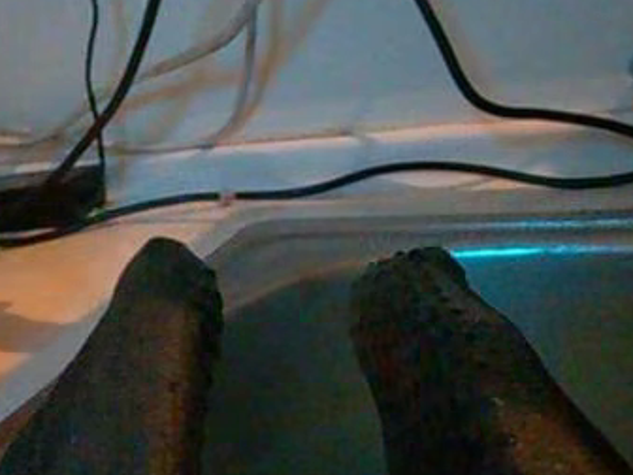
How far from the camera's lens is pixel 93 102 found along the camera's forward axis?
513mm

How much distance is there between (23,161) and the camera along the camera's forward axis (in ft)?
1.896

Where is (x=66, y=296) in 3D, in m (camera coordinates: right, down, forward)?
(-0.136, 0.032, 0.400)

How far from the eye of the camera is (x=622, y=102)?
43.6 cm

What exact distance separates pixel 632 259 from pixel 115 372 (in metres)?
0.354

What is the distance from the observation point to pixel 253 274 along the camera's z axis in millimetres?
403

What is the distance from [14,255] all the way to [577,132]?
35.9 cm

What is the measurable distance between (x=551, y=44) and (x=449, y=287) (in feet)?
1.255

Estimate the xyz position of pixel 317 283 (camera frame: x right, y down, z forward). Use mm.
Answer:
(0, 24, 398)

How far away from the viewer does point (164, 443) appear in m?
0.063

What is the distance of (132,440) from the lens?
62mm

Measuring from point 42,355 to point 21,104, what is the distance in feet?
0.987

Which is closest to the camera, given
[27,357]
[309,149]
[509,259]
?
[27,357]

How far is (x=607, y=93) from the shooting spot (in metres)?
0.437

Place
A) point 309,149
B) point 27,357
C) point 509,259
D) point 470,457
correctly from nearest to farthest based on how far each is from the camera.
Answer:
1. point 470,457
2. point 27,357
3. point 509,259
4. point 309,149

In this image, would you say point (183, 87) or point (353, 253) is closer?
point (353, 253)

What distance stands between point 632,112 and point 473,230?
0.367 ft

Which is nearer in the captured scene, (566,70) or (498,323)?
(498,323)

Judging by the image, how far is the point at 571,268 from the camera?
0.388m

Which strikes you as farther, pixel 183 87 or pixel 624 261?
pixel 183 87

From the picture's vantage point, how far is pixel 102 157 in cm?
54.3

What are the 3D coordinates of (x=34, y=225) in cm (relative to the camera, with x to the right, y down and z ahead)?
(-20.3, -0.9, 52.6)

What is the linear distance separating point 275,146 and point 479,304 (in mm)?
435
